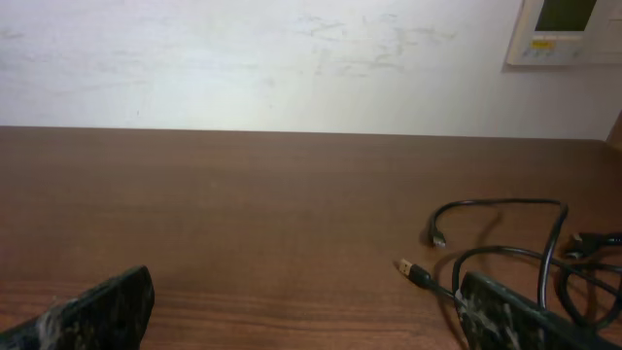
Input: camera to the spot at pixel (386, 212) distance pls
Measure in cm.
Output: 40.8cm
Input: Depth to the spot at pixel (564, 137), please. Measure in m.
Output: 0.630m
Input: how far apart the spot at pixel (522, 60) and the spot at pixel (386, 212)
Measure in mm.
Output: 404mm
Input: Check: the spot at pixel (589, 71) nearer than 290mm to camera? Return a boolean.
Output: false
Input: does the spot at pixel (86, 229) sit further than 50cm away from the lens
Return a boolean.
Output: false
